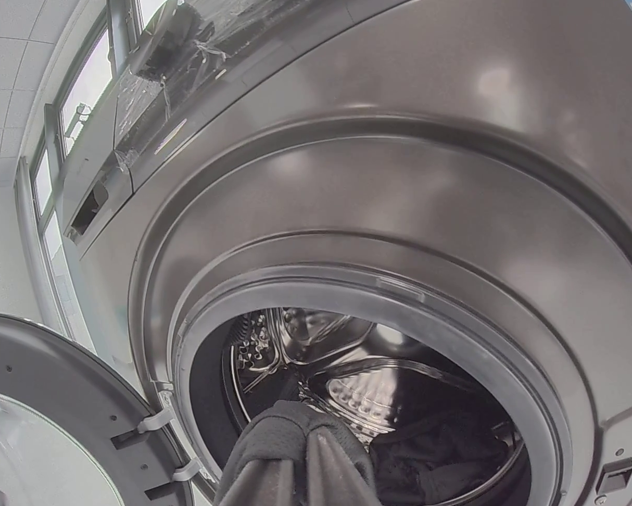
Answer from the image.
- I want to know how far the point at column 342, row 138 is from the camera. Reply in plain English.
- Its depth is about 0.114 m.
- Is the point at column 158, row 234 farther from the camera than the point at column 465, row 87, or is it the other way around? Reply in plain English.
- I'd go with the point at column 158, row 234.
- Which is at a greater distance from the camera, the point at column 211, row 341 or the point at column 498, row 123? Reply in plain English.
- Looks like the point at column 211, row 341.
